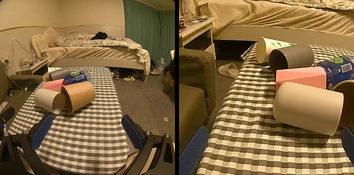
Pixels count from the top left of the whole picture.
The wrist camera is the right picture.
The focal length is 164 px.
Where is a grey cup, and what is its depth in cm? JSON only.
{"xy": [291, 59], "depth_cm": 35.8}
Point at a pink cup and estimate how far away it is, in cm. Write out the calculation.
Location: (302, 78)
Edges: (275, 80), (326, 77)
Size in pixels = √((326 − 275)² + (80 − 77)²) = 51 px
Real size ≈ 9.4 cm
Depth = focal length × real size / size in pixels = 164 × 9.4 / 51 = 30.2 cm
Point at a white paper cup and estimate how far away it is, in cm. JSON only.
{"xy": [267, 52], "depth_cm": 40.2}
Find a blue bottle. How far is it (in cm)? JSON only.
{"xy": [339, 68], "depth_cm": 32.4}
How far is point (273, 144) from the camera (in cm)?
23.4
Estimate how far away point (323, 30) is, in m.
1.26
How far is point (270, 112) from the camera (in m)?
0.29
